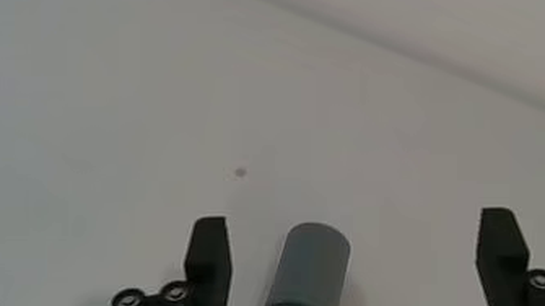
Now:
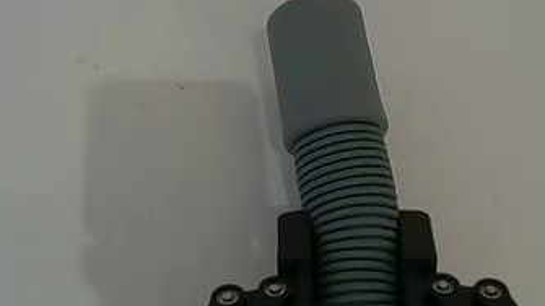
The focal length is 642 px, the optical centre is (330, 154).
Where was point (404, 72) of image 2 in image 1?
[361, 262]
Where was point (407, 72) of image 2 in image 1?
[364, 263]
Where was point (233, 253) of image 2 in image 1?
out of view
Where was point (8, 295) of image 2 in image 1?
out of view
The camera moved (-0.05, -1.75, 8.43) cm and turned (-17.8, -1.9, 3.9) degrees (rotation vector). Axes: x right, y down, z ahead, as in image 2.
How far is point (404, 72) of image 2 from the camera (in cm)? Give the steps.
Match in image 1: (361, 262)
Lens distortion: small
Without the rotation = (361, 262) rotated by (17.8, 1.9, -3.9) degrees = (383, 58)
Disparity in x = 383 - 404 = -21 px
Pixels from centre = 383 - 330 = 53 px
Depth = (focal length * move right - pixels from centre * move ahead) / disparity = (642 * (-0.05) - 53 * 8.43) / (-21) = (-32.1 - 446.79) / (-21) = -478.89 / (-21) = 22.8 cm
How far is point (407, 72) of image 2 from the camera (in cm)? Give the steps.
Match in image 1: (364, 263)
Lens distortion: small
Without the rotation = (364, 263) rotated by (17.8, 1.9, -3.9) degrees = (386, 59)
Disparity in x = 386 - 407 = -21 px
Pixels from centre = 386 - 330 = 56 px
Depth = (focal length * move right - pixels from centre * move ahead) / disparity = (642 * (-0.05) - 56 * 8.43) / (-21) = (-32.1 - 472.08) / (-21) = -504.18 / (-21) = 24.0 cm
